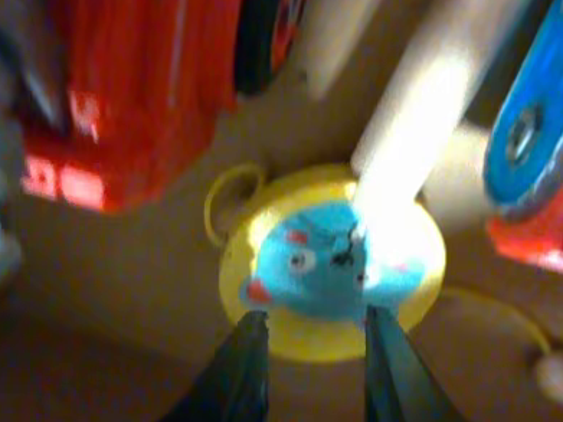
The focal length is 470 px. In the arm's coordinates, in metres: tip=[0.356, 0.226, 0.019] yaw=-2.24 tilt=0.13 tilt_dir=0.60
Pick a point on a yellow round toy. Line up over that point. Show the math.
Yellow round toy: pixel (308, 268)
Going straight down, the gripper lands at: (307, 306)
Gap right in the image ≈ 0.000 m
Gap up in the image ≈ 0.010 m
Image right, in the arm's axes = (cos(yaw), sin(yaw)) = (cos(-2.24), sin(-2.24)) = (-0.620, -0.784)
Image up, in the arm's axes = (-sin(yaw), cos(yaw)) = (0.784, -0.620)
Move = gap right * image right + gap up * image up = 0.000 * (-0.620, -0.784) + 0.010 * (0.784, -0.620) = (0.008, -0.006) m
New position = tip + move = (0.356, 0.226) + (0.008, -0.006) = (0.364, 0.220) m
Length of the move = sqrt(0.008^2 + (-0.006)^2) = 0.010 m
Lined up before moving (within 0.02 m)? 0.010 < 0.02, so yes
